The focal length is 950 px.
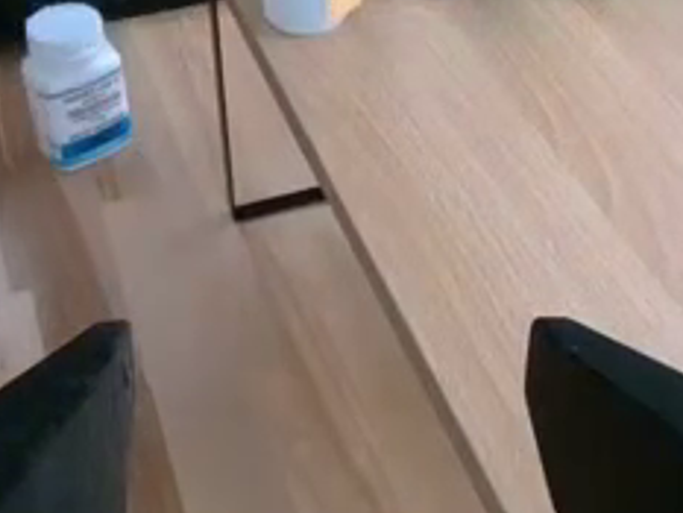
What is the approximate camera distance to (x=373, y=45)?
35.8 centimetres

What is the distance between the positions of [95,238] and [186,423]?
0.123m

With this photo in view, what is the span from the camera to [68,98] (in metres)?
0.480

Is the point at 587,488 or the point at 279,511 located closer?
the point at 587,488

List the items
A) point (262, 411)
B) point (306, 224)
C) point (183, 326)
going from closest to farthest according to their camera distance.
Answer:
point (262, 411), point (183, 326), point (306, 224)

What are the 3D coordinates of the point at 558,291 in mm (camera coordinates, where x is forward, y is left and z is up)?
(281, -62, -10)

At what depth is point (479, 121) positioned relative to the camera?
33.0 cm

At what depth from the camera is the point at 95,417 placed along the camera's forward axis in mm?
84

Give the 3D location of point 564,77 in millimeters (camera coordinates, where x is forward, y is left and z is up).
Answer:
(350, -80, 66)

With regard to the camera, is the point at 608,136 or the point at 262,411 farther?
the point at 262,411

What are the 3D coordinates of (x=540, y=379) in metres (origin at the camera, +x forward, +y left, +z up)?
(0.106, -0.021, -0.013)

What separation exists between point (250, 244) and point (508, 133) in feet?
0.625

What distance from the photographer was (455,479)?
1.315 ft

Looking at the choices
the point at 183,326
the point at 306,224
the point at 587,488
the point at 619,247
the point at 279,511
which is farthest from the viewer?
the point at 306,224

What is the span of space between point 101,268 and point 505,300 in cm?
25.3

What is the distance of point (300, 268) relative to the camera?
1.556ft

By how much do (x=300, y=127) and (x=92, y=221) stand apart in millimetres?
201

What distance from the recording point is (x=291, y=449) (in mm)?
406

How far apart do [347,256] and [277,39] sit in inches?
5.87

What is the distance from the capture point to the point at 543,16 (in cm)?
37.6

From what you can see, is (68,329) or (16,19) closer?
(68,329)

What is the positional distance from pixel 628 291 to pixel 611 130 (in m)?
0.073

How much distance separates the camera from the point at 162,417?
1.355ft
